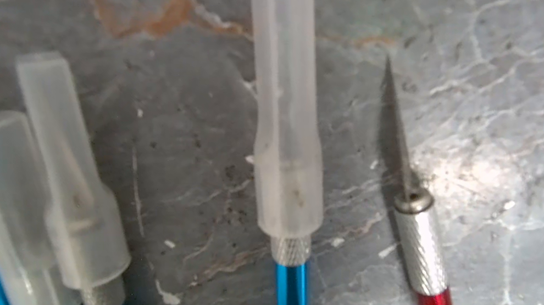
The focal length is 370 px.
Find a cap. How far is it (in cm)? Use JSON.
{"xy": [97, 244], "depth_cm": 7.1}
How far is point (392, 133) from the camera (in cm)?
7.1
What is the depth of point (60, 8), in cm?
6.2
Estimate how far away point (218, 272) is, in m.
0.08
